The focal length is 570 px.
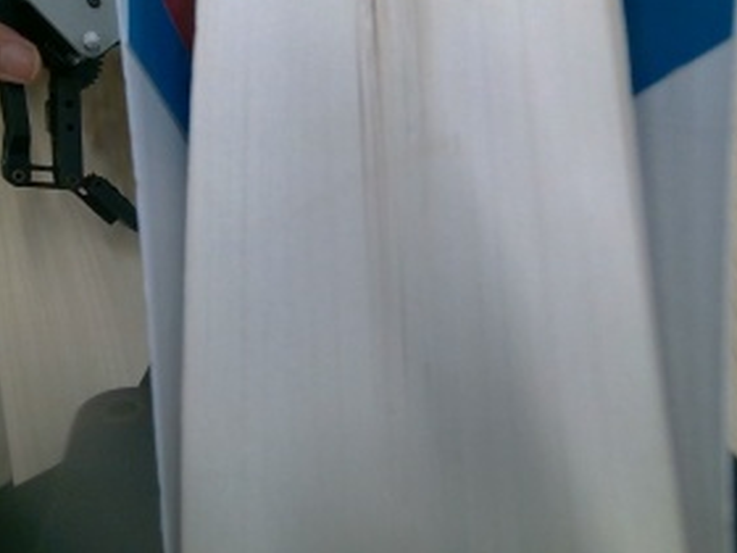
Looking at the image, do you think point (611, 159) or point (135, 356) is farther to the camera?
point (135, 356)

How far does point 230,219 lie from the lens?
0.193 feet

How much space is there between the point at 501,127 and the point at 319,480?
41 millimetres

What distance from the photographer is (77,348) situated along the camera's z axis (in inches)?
10.67

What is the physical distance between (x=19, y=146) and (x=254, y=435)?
0.230m

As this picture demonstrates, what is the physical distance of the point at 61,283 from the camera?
0.280 m

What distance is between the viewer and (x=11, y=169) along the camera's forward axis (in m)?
0.229

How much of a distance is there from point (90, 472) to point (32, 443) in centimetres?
23.6

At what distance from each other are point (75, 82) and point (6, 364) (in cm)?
14.2

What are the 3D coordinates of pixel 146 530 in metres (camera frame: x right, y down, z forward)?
(-0.023, 0.027, 0.058)

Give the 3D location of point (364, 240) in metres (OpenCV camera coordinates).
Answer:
(-0.001, -0.004, 0.060)

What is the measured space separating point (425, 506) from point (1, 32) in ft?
0.791

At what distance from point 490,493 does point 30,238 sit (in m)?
0.300

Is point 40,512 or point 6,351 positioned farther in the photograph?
point 6,351

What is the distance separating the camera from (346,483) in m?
0.058

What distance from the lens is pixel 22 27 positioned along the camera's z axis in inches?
8.54

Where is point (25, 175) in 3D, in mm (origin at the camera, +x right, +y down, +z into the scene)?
(-150, -45, 234)

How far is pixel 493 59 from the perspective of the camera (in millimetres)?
61

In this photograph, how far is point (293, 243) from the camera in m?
0.059

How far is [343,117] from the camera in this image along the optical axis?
6.0 cm

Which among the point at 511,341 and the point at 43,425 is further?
the point at 43,425
